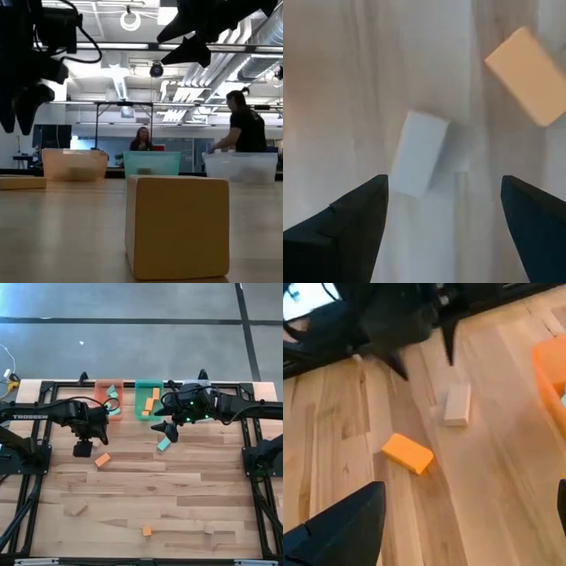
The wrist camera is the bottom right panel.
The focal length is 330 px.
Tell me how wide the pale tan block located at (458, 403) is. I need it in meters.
0.034 meters
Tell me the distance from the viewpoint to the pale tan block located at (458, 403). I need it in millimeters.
446 millimeters
